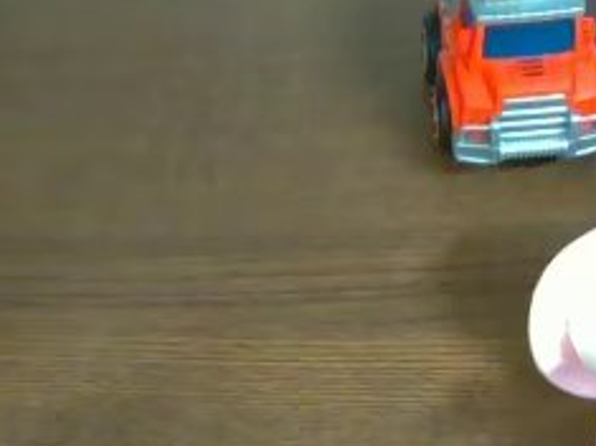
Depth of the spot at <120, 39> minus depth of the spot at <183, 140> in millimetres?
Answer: 61 mm
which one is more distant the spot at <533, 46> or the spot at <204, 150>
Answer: the spot at <204, 150>
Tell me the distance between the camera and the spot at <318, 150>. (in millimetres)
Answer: 338 mm
